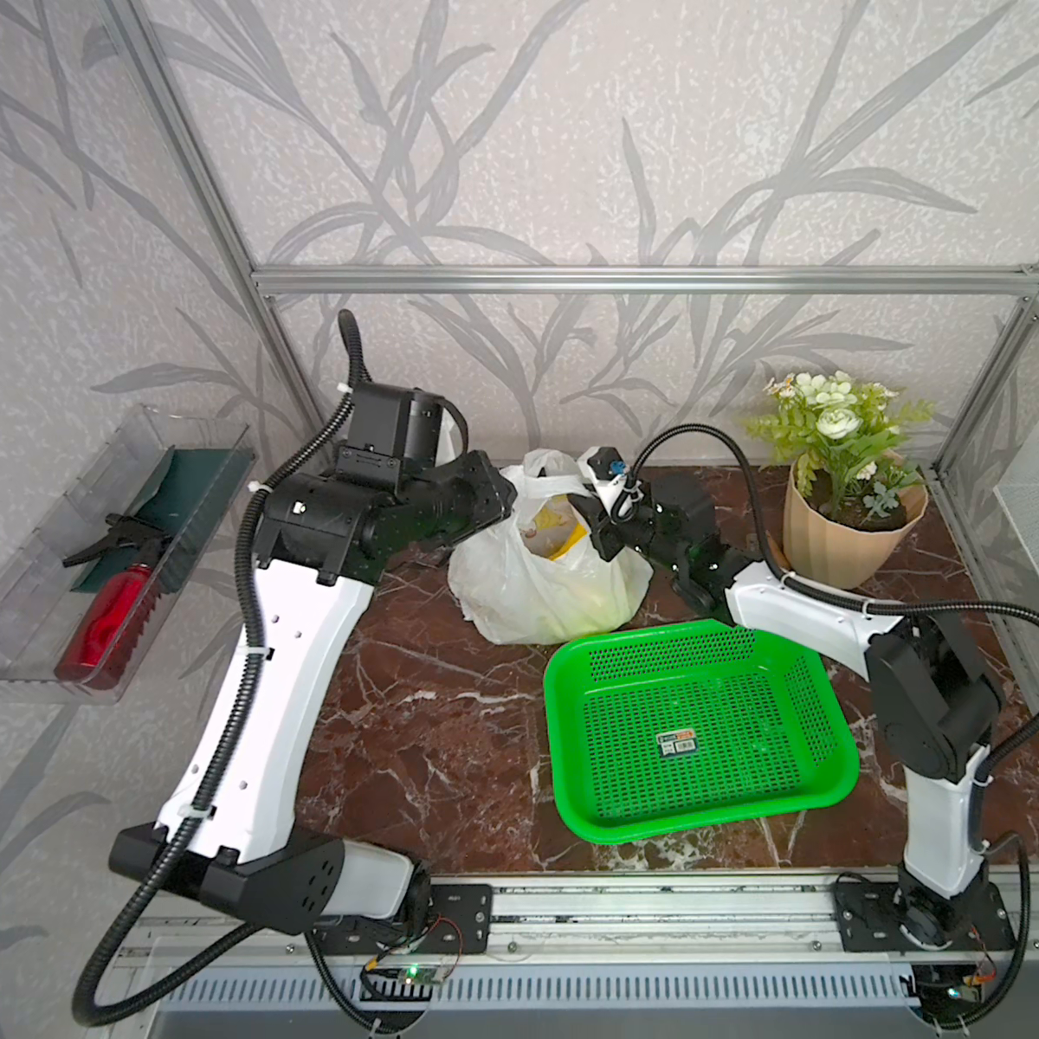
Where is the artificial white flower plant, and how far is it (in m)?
(839, 433), 0.857 m
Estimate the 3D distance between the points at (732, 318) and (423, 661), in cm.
73.3
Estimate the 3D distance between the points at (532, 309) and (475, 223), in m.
0.153
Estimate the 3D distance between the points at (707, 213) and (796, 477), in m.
0.404
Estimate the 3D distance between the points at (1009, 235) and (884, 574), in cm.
53.9
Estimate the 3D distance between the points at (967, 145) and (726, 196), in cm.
31.6
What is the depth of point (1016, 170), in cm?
86.0
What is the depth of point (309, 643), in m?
0.407
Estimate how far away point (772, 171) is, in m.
0.867
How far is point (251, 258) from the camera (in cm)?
93.6
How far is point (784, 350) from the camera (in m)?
1.085
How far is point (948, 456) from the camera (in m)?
1.231
